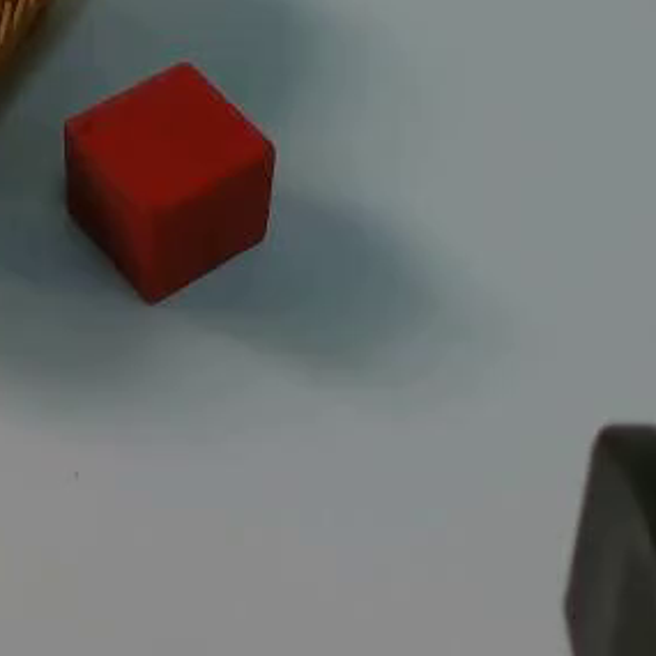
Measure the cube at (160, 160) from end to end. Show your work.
Physical size ≈ 6.7 cm
Edges: (120, 92), (220, 263)
Size in the image = √((220 - 120)² + (263 - 92)²) = 198 px
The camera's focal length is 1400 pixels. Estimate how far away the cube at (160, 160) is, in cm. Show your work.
Depth = focal length · physical size / size in the image = 1400 · 6.7 / 198 = 47.4 cm
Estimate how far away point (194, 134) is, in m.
0.45
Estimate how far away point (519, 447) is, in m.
0.43
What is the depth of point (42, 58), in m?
0.54
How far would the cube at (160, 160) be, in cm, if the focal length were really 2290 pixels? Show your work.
Depth = focal length · physical size / size in the image = 2290 · 6.7 / 198 = 77.5 cm
